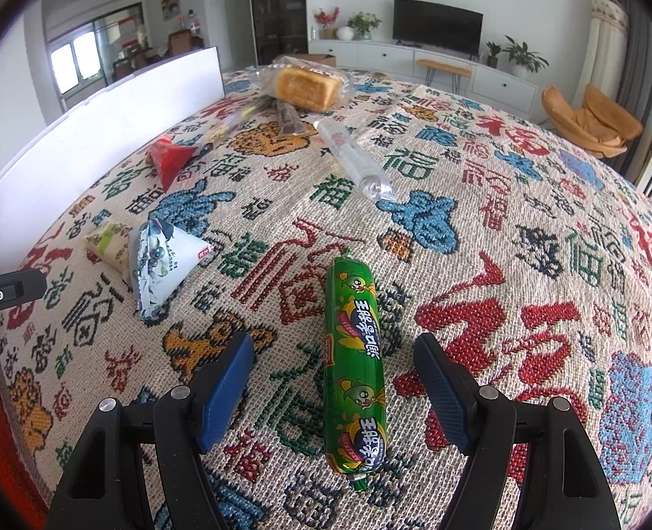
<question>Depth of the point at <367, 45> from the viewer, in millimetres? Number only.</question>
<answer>2025</answer>
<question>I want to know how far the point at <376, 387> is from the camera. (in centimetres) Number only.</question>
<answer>8.8</answer>
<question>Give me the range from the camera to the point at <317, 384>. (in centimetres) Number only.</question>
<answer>10.7</answer>
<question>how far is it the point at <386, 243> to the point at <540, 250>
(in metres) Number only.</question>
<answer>0.118</answer>
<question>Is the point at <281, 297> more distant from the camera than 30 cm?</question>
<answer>no</answer>
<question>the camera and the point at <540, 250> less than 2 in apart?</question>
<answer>no</answer>
